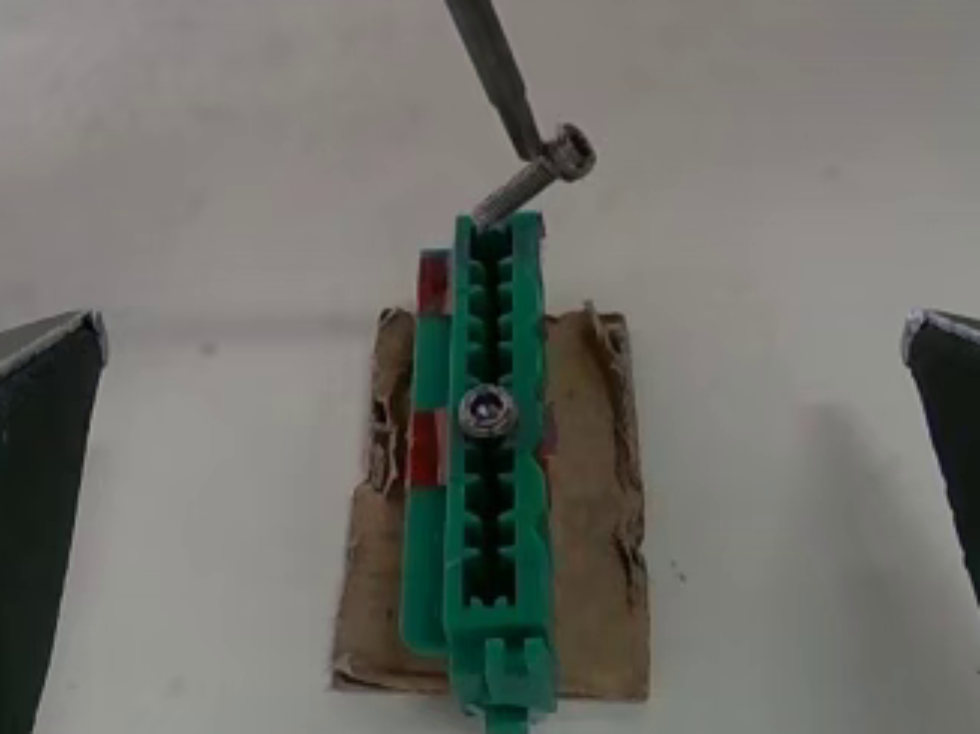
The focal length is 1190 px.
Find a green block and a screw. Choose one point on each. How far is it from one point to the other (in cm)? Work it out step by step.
Green block: pixel (481, 489), depth ≈ 10.4 cm
Screw: pixel (567, 160), depth ≈ 11.1 cm
Difference in the image plane ≈ 3.1 cm
Depth difference = 11.1 - 10.4 = 0.7 cm
Total distance = √(difference in the image plane² + depth difference²) = √(3.1² + 0.7²) = 3.2 cm
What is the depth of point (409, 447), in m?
0.112
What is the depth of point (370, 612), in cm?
11.2
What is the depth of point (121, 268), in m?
0.146
